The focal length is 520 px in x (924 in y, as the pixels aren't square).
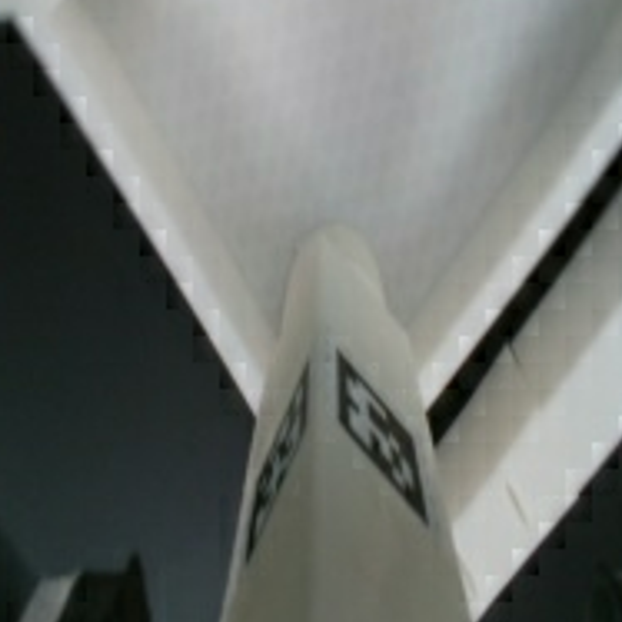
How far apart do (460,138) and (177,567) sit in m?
0.14

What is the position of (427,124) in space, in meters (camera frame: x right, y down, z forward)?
(0.037, -0.034, 0.168)

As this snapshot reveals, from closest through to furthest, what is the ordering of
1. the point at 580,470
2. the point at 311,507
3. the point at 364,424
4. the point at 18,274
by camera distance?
the point at 311,507, the point at 364,424, the point at 580,470, the point at 18,274

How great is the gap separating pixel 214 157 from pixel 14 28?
66 mm

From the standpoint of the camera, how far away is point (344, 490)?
7.9cm

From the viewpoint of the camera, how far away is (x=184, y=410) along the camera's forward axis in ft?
0.64

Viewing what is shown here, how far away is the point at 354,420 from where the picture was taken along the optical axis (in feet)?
0.31

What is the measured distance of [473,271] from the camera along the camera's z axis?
160mm

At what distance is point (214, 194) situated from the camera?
17.5 centimetres

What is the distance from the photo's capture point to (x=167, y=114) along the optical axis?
0.17 metres

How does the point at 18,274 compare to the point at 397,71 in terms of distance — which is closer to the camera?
the point at 397,71

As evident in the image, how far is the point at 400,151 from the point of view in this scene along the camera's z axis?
0.17 metres

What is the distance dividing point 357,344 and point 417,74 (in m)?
0.07

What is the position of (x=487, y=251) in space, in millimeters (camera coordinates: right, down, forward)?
(54, -10, 160)

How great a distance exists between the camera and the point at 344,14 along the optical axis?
16.4 cm

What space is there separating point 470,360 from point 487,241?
3.2cm

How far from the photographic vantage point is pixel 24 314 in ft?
0.62

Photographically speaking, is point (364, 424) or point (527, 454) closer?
point (364, 424)

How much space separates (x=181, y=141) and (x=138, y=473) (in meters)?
0.07

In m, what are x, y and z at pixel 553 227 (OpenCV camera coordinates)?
(0.068, -0.013, 0.146)

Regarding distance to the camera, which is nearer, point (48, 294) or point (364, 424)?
point (364, 424)

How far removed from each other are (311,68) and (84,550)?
5.32 inches

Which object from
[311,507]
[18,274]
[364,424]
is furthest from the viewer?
[18,274]
